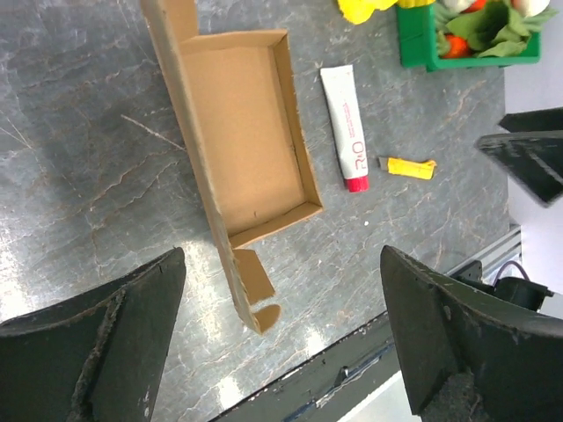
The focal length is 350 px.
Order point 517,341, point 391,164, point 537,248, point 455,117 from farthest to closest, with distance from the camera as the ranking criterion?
point 537,248
point 455,117
point 391,164
point 517,341

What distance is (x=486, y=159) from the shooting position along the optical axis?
0.692m

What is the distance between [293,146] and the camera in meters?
0.411

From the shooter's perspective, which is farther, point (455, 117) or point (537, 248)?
point (537, 248)

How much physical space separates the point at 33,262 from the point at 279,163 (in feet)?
0.830

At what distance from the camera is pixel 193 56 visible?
1.103 feet

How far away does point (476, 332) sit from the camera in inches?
2.94

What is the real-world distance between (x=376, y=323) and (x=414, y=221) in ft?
0.581

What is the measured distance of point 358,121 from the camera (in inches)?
17.35

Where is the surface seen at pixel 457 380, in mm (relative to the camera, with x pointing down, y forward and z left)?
(41, 83, -42)

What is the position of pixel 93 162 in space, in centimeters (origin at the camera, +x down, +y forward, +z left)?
(-4.3, 29.5, 16.7)

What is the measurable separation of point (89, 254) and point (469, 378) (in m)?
0.308

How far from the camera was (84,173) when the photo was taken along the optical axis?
29.2 centimetres

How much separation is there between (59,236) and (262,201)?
0.650 ft

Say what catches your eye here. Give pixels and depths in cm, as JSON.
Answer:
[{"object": "express box", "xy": [242, 133], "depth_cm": 37.3}]

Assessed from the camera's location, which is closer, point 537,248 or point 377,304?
point 377,304

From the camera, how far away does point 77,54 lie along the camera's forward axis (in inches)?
11.11

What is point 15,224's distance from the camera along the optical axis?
0.268 meters
